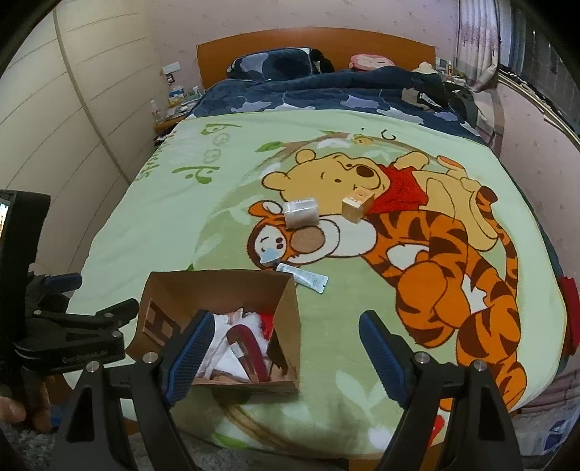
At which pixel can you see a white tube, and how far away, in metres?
(303, 278), 0.426 metres

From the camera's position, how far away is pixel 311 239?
486 mm

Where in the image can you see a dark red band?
[250,344]

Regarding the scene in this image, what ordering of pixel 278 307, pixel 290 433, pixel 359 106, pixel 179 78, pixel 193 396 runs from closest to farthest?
1. pixel 278 307
2. pixel 290 433
3. pixel 193 396
4. pixel 359 106
5. pixel 179 78

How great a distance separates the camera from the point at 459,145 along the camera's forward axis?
26.53 inches

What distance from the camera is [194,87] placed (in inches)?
54.98

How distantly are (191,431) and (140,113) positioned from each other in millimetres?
1835

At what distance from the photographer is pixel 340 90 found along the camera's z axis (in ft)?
3.24

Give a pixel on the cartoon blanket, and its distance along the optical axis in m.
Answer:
[145,225], 0.558 m

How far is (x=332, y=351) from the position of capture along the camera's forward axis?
0.35m

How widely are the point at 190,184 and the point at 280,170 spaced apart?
0.931 feet

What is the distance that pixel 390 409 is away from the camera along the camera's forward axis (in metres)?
0.28

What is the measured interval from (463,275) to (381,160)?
0.41 metres

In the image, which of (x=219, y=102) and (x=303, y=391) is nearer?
(x=303, y=391)

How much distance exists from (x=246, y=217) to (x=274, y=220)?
71 mm

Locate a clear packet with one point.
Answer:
[301, 212]

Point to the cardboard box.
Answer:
[290, 308]

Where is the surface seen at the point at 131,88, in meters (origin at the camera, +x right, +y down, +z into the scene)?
(-1.103, -1.154, 0.976)

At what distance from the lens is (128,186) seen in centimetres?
121.1

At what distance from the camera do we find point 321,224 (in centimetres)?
50.3

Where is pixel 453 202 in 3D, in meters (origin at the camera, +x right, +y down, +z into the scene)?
(0.493, -0.139, 0.506)

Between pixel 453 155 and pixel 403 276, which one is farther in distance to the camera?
pixel 453 155

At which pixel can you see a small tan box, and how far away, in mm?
(357, 205), 457 mm
